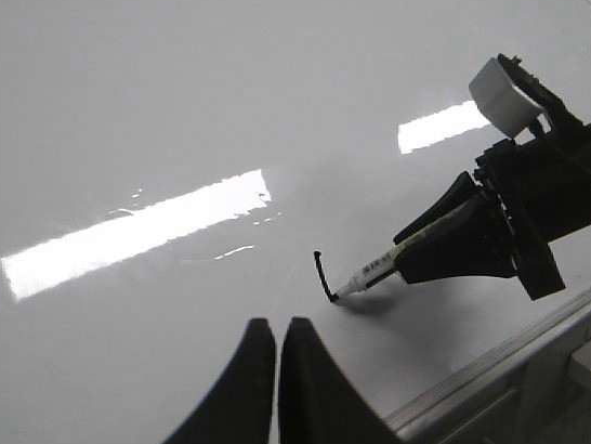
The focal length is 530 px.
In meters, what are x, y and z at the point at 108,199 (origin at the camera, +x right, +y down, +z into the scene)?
(-0.123, -0.015, 0.348)

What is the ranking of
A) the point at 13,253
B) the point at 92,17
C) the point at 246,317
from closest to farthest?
the point at 13,253
the point at 246,317
the point at 92,17

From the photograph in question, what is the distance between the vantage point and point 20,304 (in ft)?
0.98

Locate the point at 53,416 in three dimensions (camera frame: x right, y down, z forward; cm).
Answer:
(-12.8, 10.3, 28.6)

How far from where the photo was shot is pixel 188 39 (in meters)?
0.44

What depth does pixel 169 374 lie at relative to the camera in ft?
1.05

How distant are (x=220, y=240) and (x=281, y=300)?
0.197ft

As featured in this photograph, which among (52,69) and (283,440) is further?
(52,69)

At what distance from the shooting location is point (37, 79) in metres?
0.36

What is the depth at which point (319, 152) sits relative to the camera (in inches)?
17.64

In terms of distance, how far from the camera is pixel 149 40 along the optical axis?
420mm

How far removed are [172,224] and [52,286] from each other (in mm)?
85

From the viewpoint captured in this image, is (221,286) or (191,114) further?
(191,114)

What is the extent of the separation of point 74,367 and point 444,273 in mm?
230

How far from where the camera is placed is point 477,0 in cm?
62.9

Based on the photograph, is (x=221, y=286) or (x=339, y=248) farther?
(x=339, y=248)

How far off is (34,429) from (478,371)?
0.30 metres

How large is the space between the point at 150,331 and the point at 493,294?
0.29 metres

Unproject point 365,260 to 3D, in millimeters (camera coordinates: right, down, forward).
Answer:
(55, 30, 422)

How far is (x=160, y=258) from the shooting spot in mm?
348

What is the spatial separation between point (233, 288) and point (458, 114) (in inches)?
12.14

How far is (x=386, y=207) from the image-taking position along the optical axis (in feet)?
1.50

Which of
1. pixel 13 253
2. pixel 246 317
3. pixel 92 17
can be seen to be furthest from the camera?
pixel 92 17
